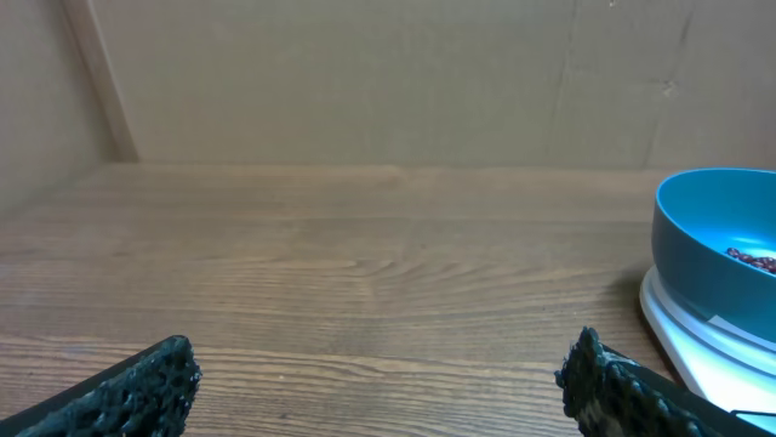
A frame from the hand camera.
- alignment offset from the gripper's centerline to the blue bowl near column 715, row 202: 0.28 m to the right, then 0.06 m down.
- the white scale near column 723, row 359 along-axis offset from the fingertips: 0.12 m.
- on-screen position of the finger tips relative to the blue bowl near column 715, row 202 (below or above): Below.
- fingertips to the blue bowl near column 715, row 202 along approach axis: 0.23 m.
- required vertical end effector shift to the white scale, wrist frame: 0.13 m down.
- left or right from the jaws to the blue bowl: Right.
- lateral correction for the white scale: 0.22 m to the right.
